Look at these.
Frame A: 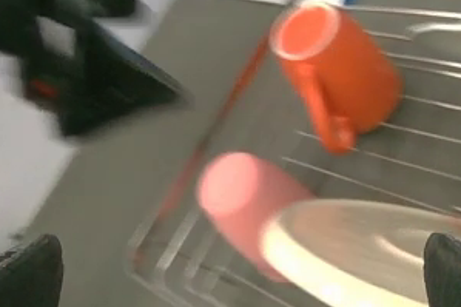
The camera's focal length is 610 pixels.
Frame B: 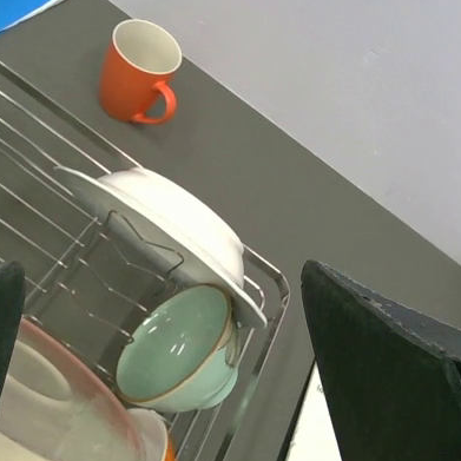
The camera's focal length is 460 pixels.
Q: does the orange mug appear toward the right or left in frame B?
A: Left.
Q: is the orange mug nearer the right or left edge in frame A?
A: Right.
